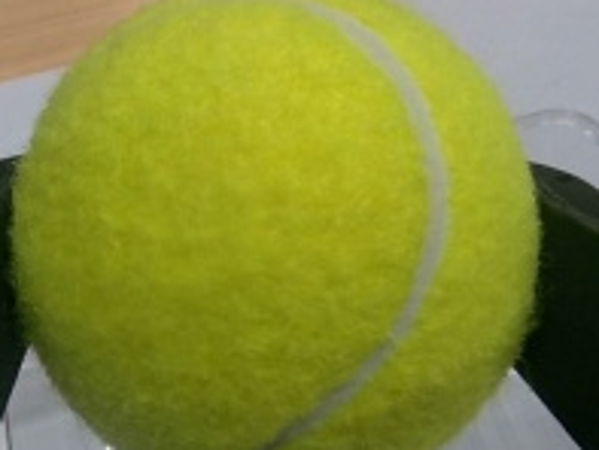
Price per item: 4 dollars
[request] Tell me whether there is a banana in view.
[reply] No, there is no banana in view.
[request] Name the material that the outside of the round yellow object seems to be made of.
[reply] Fuzzy felt
[request] From where this photo was taken, how far away is point x=83, y=1, in millimeters? No need to be exact.
[reply] 330
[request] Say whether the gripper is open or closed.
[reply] Open, around a ball
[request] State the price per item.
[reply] The price per item is 4 dollars.
